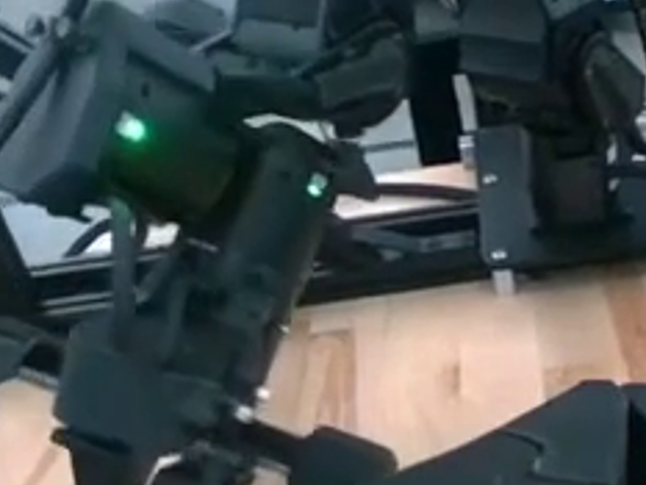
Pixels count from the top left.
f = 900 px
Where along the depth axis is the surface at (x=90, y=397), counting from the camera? around 36.1 centimetres
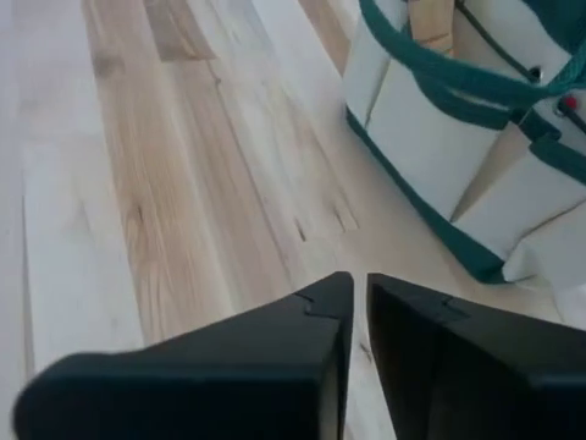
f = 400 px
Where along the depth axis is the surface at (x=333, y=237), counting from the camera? around 23.9 centimetres
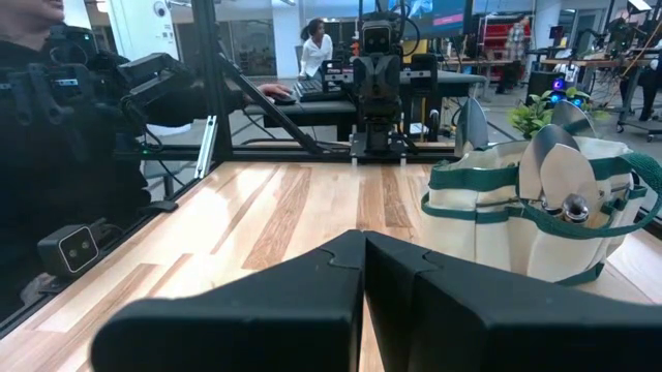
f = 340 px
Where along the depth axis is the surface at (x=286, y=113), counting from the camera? around 103.3 centimetres
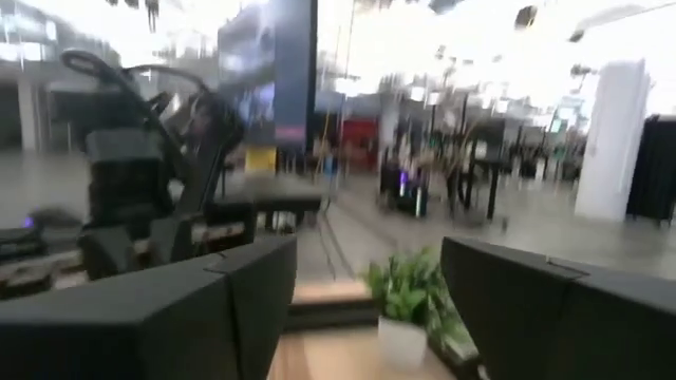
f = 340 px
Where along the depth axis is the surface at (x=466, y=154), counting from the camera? around 478.2 centimetres
